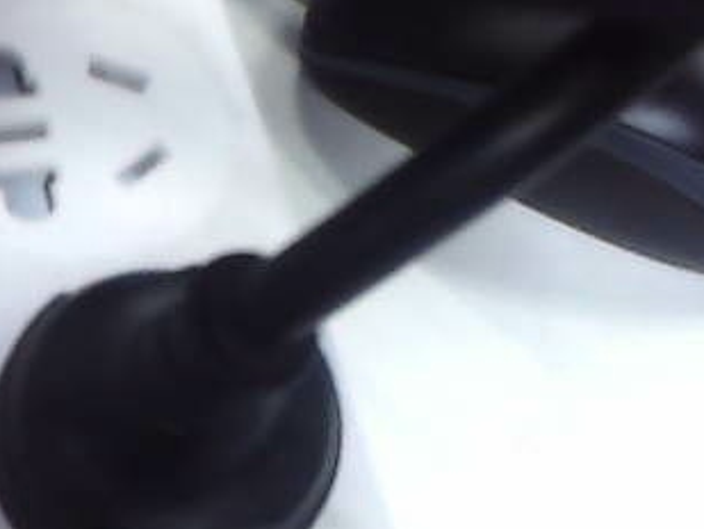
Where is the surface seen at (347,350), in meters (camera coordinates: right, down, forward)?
(-0.001, 0.013, 0.154)

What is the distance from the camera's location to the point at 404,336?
158 millimetres

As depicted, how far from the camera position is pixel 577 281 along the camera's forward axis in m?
0.171

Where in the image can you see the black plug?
(165, 438)

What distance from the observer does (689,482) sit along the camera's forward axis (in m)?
0.156

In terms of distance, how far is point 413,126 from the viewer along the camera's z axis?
0.569ft

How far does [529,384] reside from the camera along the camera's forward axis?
0.518 ft

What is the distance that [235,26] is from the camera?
184mm

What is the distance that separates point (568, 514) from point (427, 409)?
0.081 ft

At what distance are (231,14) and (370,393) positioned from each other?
0.076m

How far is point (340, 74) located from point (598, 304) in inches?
2.23

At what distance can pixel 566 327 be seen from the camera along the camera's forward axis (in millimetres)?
166

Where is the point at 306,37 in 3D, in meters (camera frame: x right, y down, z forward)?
(-0.008, -0.038, 0.175)

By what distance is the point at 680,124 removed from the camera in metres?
0.161
